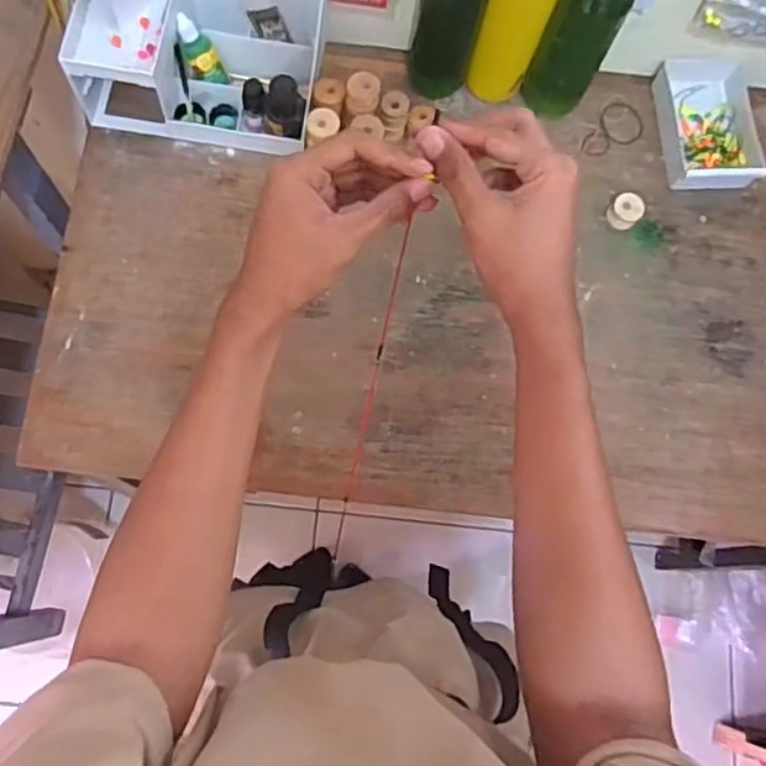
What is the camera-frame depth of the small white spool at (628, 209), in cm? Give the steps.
Edges: (605, 211), (645, 211)
True size across the line of sight: about 4.0 cm
Apparent size = 645 - 605 = 40 px
Focal length: about 720 px
Distance from the camera = focal length * true size / apparent size = 720 * 4.0 / 40 = 72.0 cm
